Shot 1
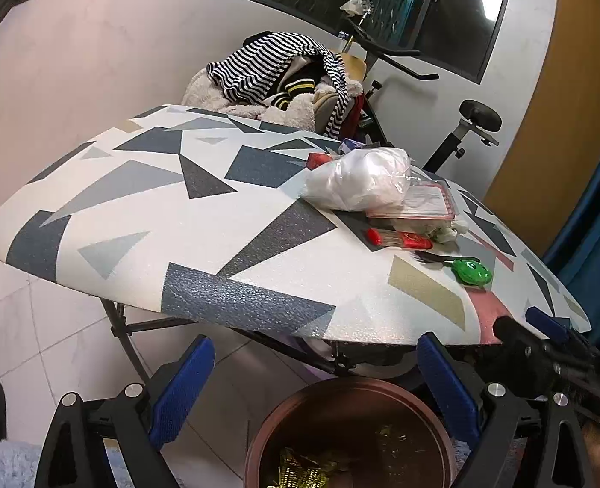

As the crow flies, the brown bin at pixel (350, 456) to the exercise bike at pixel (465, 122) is 48.9 inches.
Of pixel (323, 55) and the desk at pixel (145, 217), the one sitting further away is pixel (323, 55).
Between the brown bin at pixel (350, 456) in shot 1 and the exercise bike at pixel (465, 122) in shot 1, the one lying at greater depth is the exercise bike.
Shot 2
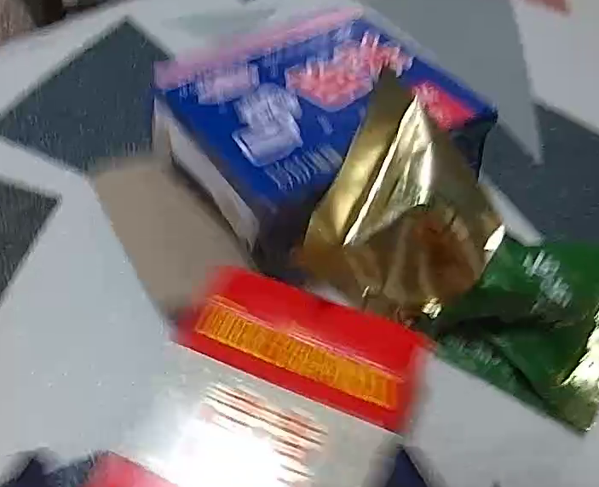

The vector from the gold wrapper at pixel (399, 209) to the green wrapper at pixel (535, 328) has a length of 2.0 inches.
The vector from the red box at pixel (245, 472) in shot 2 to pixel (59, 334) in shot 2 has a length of 3.3 inches.
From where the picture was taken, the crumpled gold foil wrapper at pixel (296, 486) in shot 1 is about 11.9 inches away.
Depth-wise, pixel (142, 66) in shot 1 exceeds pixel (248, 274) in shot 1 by 20.8 inches.
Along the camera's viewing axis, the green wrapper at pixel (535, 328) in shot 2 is 5.2 inches out.
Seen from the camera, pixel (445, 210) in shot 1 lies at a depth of 10.4 inches.
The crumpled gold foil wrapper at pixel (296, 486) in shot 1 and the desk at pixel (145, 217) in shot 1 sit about 18.1 inches from each other.
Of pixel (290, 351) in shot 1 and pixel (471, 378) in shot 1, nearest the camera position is pixel (471, 378) in shot 1.
